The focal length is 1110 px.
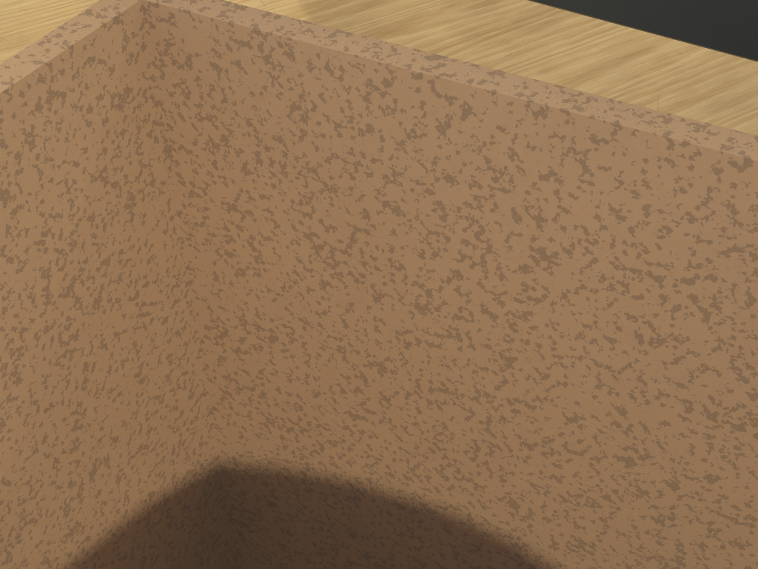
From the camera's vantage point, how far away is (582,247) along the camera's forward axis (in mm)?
188

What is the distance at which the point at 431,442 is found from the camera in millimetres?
241

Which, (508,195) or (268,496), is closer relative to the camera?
(508,195)

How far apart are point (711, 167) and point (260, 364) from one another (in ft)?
0.40

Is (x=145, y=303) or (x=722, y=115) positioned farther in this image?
(x=722, y=115)

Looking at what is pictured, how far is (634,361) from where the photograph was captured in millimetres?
198

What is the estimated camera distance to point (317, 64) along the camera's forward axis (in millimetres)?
193

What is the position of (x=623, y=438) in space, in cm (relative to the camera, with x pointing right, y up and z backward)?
(4.6, -2.9, -21.1)

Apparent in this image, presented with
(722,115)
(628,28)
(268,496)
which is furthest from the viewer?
(628,28)

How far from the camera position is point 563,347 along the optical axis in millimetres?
204

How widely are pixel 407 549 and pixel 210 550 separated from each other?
0.06m

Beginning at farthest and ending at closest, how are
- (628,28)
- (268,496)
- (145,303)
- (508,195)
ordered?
(628,28)
(268,496)
(145,303)
(508,195)

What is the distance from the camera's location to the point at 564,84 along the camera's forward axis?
0.60m

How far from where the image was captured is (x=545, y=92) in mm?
178

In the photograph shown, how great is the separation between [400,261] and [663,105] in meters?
0.41

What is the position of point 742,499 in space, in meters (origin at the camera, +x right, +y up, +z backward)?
(0.067, -0.040, -0.205)

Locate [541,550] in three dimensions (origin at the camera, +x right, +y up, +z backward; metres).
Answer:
(0.036, -0.058, -0.244)

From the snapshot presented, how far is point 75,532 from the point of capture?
24.0cm

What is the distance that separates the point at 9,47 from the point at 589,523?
20.41 inches

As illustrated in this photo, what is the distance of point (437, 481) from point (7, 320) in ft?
0.33

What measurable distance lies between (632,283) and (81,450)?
11.9 centimetres

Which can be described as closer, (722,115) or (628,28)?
(722,115)

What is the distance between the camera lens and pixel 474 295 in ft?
0.68
